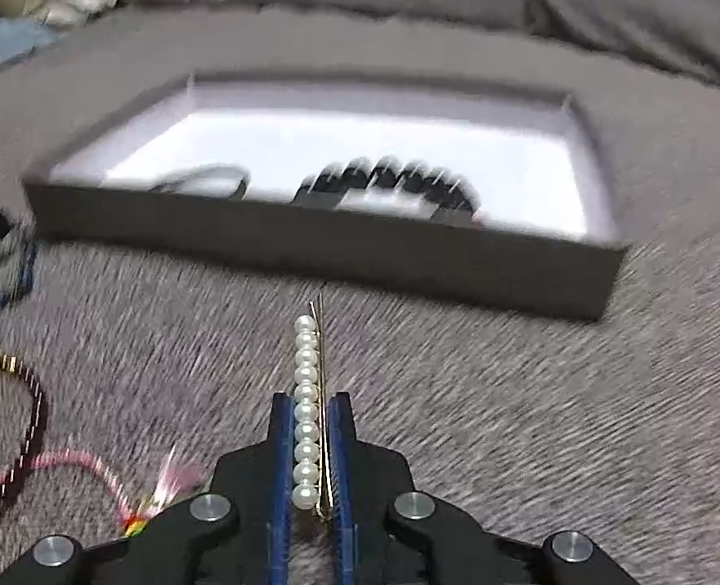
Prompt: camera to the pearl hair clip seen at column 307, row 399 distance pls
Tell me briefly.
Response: About 12.1 cm.

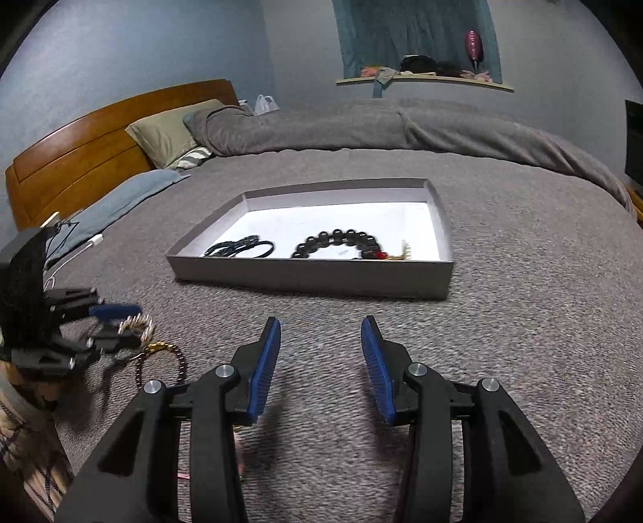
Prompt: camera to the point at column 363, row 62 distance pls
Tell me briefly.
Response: About 175.0 cm.

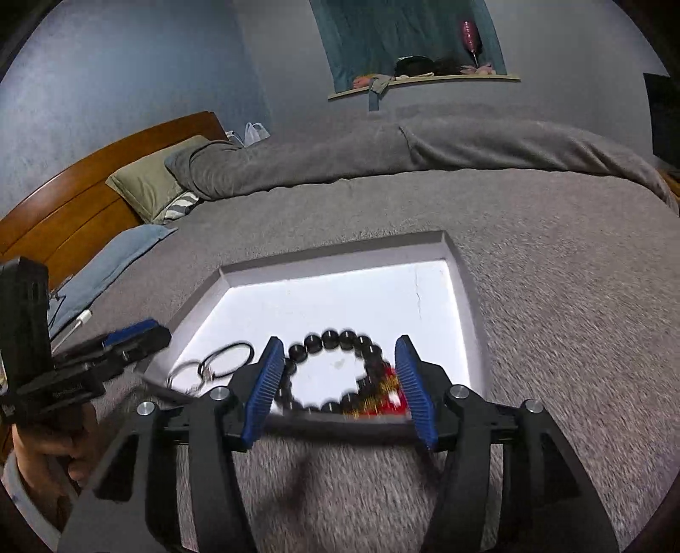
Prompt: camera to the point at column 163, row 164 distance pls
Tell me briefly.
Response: About 102.2 cm.

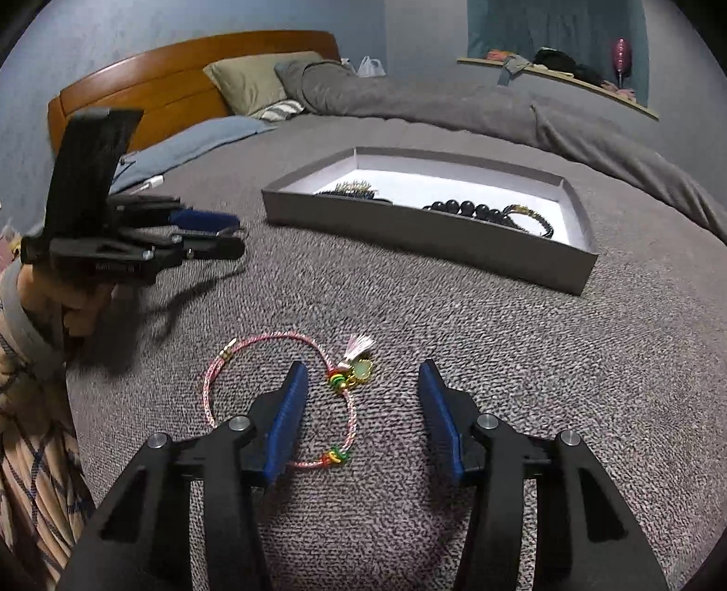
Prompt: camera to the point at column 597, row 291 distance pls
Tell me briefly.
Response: About 16.4 cm.

